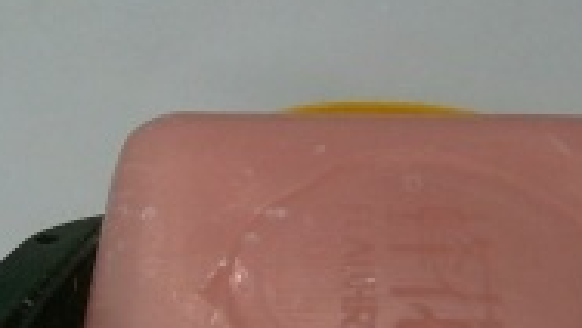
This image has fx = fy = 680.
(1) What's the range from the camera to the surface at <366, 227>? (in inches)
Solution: It's about 3.0 inches away.
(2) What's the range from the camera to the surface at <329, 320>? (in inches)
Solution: It's about 2.8 inches away.
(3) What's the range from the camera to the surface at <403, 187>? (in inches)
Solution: It's about 3.1 inches away.
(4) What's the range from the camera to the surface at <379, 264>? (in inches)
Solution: It's about 2.9 inches away.
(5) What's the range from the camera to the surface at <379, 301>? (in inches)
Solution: It's about 2.8 inches away.
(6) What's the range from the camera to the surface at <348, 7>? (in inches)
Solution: It's about 9.4 inches away.
